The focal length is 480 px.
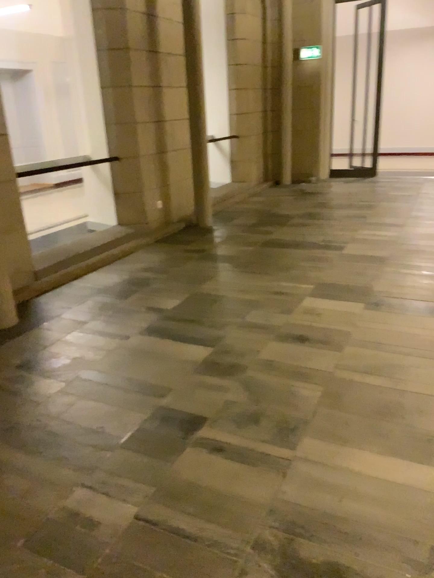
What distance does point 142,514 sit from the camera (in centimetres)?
182

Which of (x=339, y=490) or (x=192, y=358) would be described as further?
(x=192, y=358)

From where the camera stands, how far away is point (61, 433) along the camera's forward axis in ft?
7.56

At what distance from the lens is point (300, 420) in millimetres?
2334

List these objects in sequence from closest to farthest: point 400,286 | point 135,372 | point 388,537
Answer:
point 388,537 < point 135,372 < point 400,286

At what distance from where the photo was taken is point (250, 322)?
3.40m

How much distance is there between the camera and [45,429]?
2.34 meters

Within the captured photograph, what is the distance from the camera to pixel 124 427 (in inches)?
92.4

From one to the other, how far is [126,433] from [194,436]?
0.33 meters

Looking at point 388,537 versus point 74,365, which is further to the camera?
point 74,365

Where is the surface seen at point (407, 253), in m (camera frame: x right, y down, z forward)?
(1.88, -0.29, 4.75)

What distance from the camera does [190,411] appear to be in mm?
2453

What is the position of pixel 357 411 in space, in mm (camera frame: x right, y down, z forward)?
(695, 633, 2381)

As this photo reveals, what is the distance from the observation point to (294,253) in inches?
193

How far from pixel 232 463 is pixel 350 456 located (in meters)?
0.51

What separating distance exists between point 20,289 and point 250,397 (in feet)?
8.25

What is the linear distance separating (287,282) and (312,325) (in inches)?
33.9

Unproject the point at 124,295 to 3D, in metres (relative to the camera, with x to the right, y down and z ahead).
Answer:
(-0.76, 0.11, 4.01)

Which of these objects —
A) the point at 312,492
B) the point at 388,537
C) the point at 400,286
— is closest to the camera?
the point at 388,537

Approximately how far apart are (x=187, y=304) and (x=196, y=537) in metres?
2.18

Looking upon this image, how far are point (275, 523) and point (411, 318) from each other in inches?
81.5

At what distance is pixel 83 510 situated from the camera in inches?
73.0

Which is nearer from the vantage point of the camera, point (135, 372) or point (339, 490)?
point (339, 490)
